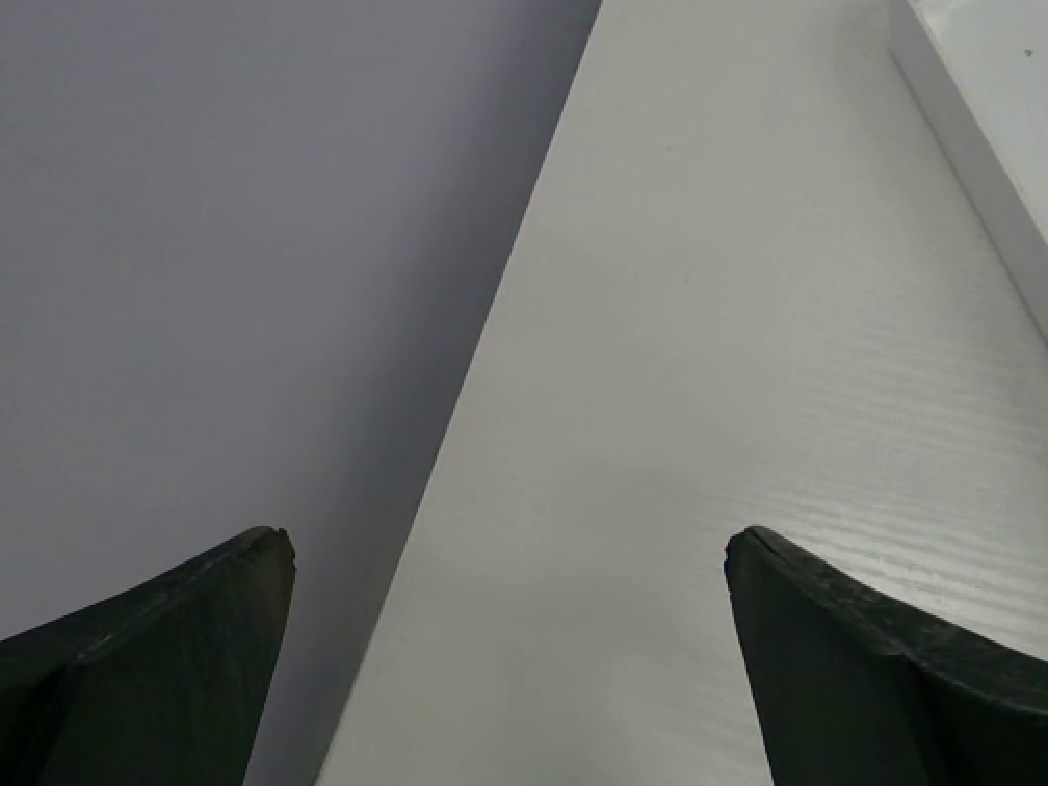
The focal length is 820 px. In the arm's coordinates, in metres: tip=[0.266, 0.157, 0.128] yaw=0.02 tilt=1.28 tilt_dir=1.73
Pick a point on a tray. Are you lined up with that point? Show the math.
Tray: at (1044, 53)
Where the gripper would land, going straight down: (670, 618)
Error right in the image ≈ 0.126 m
Error up in the image ≈ 0.154 m
Image right, in the arm's axes = (cos(yaw), sin(yaw)) = (cos(0.02), sin(0.02)) = (1.000, 0.020)
Image up, in the arm's axes = (-sin(yaw), cos(yaw)) = (-0.020, 1.000)
Move = error right · image right + error up · image up = 0.126 · (1.000, 0.020) + 0.154 · (-0.020, 1.000) = (0.123, 0.157) m
New position = tip + move = (0.266, 0.157) + (0.123, 0.157) = (0.389, 0.314) m
Length of the move = √(0.123² + 0.157²) = 0.199 m
Lined up (within 0.02 m)? 0.199 ≥ 0.02, so no
